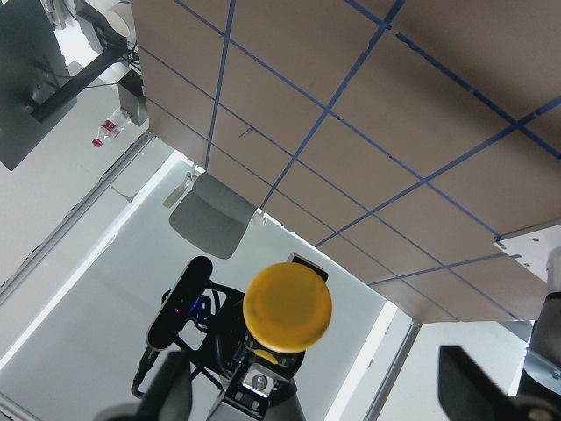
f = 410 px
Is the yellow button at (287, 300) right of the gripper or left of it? left
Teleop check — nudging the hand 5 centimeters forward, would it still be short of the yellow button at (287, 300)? no
